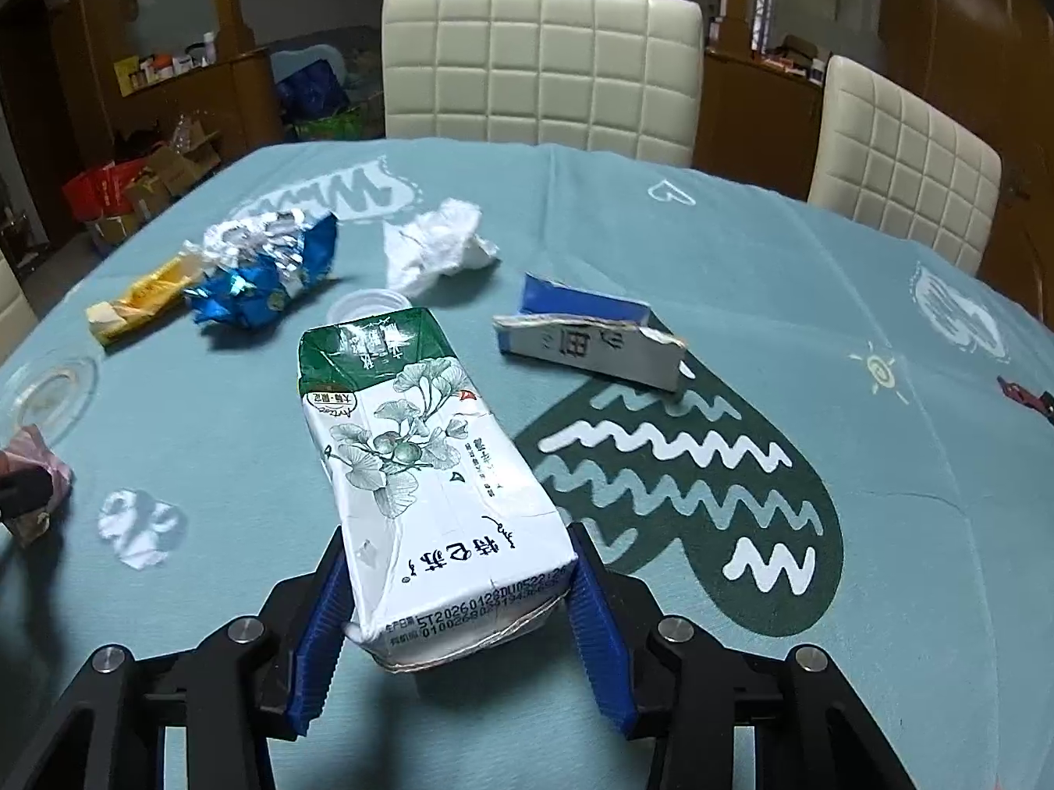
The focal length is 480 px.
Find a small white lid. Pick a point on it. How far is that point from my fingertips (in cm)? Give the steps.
Where the fingertips would meet: pixel (462, 557), depth ~ 12.9 cm
Small white lid: pixel (356, 306), depth ~ 23.5 cm
Ahead = object depth - fingertip depth = 23.5 - 12.9 = 10.6 cm
Right of the fingertips ~ -5.2 cm
Down from the fingertips ~ -9.7 cm
Total distance = sqrt(ahead**2 + right**2 + down**2) = sqrt(10.6**2 + (-5.2)**2 + (-9.7)**2) = 15.3 cm
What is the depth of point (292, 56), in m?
1.97
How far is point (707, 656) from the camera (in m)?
0.07
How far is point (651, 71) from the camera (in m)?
0.41
